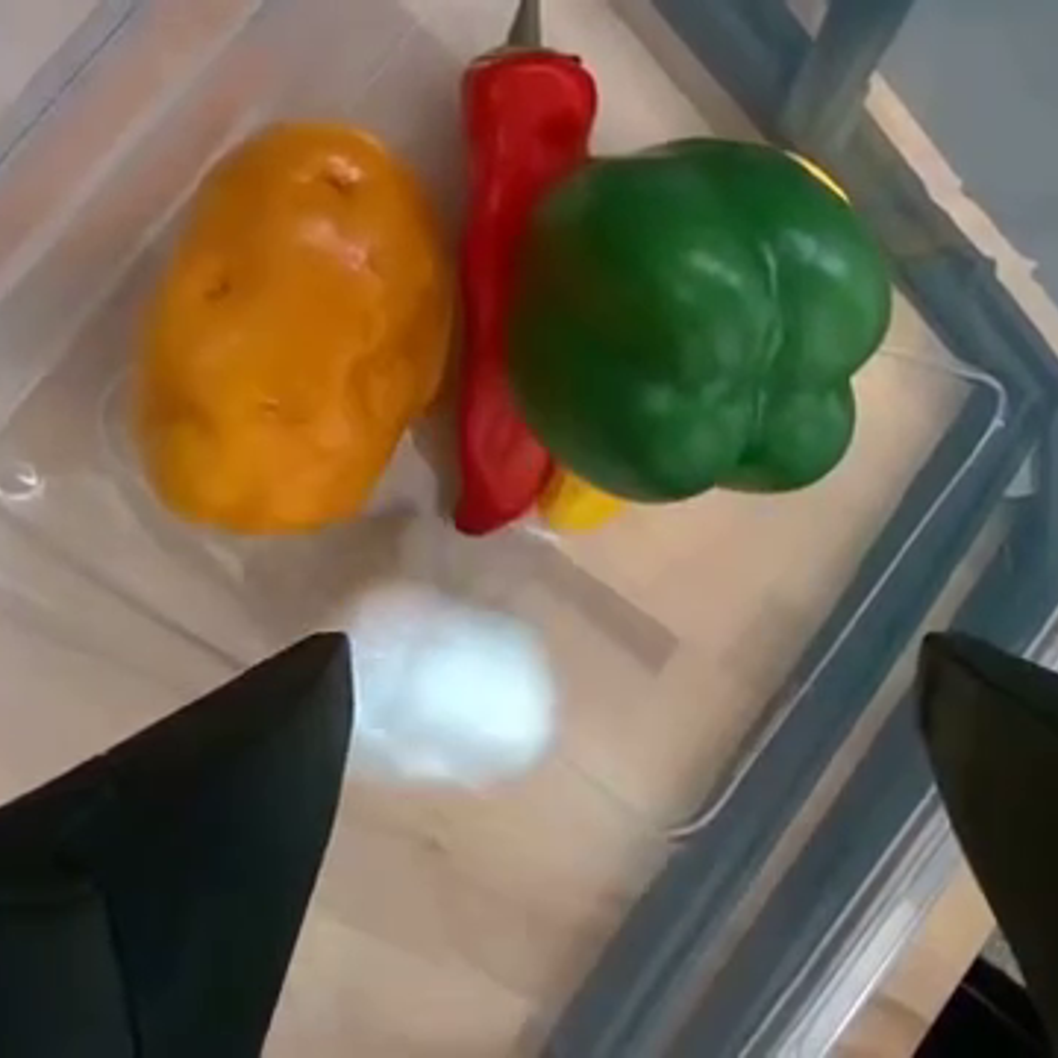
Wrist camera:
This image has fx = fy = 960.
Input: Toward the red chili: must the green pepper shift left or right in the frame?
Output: left
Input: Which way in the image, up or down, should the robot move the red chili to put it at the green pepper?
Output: down
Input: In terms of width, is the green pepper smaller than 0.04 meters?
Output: No.
